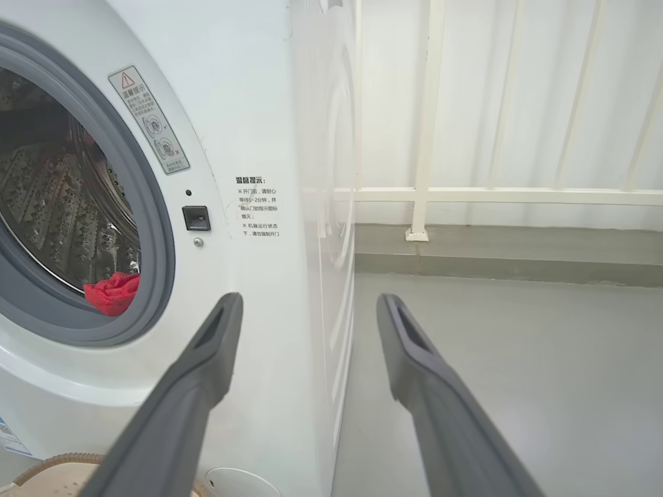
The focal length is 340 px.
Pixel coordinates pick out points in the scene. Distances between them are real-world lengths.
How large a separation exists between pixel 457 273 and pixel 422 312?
0.250m

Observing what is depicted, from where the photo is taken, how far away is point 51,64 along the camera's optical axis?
24.7cm

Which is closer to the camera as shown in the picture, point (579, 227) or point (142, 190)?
point (142, 190)

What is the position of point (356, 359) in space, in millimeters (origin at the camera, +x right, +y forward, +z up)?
(56, 792, -263)

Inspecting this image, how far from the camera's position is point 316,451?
37.0cm

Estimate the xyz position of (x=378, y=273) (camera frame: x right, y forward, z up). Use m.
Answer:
(0.159, 1.186, -0.089)

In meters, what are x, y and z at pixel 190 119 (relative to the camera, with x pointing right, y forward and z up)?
(-0.099, 0.235, 0.090)

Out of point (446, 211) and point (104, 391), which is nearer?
point (104, 391)

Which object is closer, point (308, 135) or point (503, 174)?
point (308, 135)

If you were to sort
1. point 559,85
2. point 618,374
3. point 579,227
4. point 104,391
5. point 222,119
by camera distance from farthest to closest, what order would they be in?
point 579,227
point 559,85
point 618,374
point 104,391
point 222,119

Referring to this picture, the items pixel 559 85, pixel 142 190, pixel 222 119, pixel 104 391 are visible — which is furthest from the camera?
pixel 559 85

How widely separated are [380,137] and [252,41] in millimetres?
1032

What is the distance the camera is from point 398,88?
44.29 inches

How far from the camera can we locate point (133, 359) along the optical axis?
37.8cm

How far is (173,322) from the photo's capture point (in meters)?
0.343

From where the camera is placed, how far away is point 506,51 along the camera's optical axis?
1.072 m

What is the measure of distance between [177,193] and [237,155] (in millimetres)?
79

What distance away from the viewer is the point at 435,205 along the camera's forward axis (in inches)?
51.92

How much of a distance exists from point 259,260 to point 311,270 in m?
0.045

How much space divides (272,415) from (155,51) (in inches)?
13.55

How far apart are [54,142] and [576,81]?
1361mm

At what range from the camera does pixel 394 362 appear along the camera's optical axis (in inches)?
3.50

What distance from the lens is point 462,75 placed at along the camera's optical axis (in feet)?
3.647
